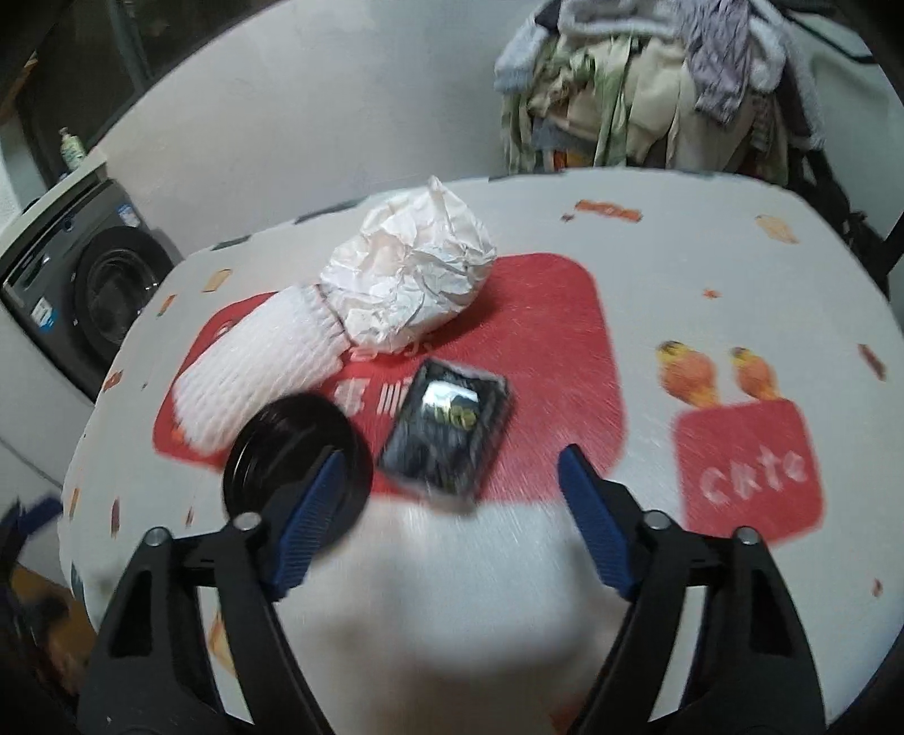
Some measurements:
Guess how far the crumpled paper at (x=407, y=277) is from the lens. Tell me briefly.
21.4 cm.
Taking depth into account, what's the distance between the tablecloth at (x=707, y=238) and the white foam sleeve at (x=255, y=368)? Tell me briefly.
About 35.3 cm apart.
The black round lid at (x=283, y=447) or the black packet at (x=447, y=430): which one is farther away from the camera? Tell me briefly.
Probably the black round lid.
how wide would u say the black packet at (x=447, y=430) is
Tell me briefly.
5.1 cm wide.
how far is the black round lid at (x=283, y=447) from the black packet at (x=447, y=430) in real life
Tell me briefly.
That's roughly 10.4 cm.
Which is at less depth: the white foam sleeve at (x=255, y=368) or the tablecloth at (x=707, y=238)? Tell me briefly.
Pretty sure it's the white foam sleeve.
